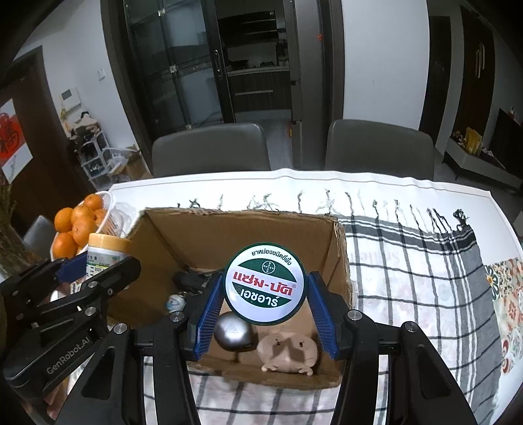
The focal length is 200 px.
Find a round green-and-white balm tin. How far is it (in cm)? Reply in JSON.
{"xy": [264, 283], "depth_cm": 10.9}
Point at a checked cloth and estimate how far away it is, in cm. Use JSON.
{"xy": [408, 278], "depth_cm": 27.2}
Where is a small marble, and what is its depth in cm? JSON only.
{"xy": [175, 302], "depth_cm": 26.7}
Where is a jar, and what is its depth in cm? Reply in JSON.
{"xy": [104, 253], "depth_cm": 11.0}
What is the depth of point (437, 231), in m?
0.321
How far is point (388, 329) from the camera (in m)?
0.068
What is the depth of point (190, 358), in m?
0.063
